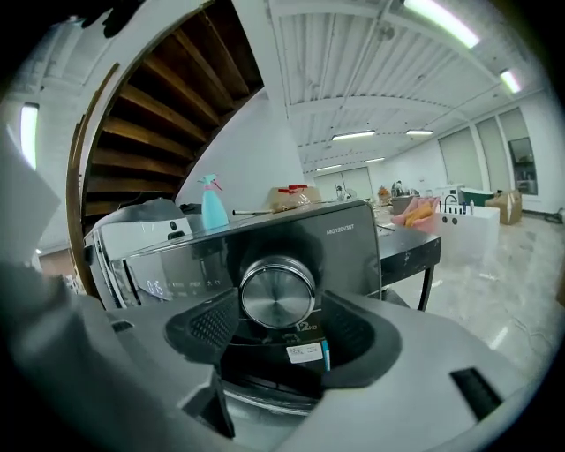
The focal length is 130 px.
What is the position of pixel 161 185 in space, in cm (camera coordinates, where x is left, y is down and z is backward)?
(159.4, -49.8, -136.2)

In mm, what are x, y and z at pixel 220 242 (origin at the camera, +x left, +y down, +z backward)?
(59, 18, -118)

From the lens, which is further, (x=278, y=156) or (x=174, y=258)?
(x=278, y=156)

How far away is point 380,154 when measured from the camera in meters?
4.19

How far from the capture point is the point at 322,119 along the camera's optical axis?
2.52 metres

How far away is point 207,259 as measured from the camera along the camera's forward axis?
0.12m

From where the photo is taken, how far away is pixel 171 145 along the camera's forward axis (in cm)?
110.3

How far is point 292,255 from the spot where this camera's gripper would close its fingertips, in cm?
3.0

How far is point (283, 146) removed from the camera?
1616 mm

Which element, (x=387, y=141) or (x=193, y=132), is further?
(x=387, y=141)

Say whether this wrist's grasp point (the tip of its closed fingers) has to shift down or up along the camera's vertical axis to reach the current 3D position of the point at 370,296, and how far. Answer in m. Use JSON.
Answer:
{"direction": "down", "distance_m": 0.023}

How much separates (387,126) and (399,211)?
2593mm

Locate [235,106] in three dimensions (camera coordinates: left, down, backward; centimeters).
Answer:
(61.5, -153.5, -134.5)

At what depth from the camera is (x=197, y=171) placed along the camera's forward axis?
5.123ft

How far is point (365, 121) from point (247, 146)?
3.26m

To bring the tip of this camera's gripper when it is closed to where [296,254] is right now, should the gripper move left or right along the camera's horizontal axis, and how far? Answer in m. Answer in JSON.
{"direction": "right", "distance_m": 0.019}

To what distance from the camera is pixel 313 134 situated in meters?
3.21

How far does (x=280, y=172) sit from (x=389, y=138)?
16.185 ft

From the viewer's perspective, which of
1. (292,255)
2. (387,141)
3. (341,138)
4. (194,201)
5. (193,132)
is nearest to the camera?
(292,255)

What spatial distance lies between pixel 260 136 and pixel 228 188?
31.58 inches

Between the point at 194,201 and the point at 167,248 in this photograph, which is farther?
the point at 194,201

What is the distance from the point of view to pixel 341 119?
100.11 inches

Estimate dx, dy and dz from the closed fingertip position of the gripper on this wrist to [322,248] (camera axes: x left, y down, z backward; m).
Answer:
(-0.042, -0.031, -0.006)

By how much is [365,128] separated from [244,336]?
4.70m

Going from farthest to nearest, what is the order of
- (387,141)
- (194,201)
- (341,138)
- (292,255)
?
(387,141), (341,138), (194,201), (292,255)

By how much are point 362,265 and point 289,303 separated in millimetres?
76

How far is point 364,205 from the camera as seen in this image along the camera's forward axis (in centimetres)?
10.9
